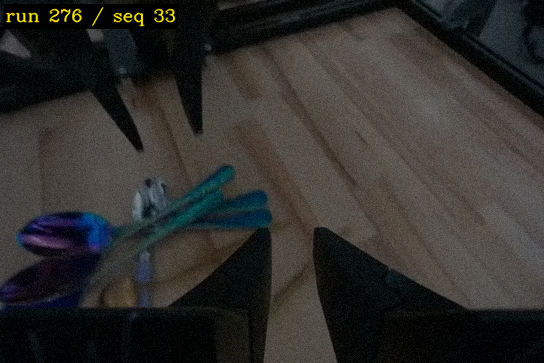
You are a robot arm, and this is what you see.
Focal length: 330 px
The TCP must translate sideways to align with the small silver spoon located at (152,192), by 11.6 centimetres left.
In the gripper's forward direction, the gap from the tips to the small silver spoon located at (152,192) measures 18.6 centimetres.
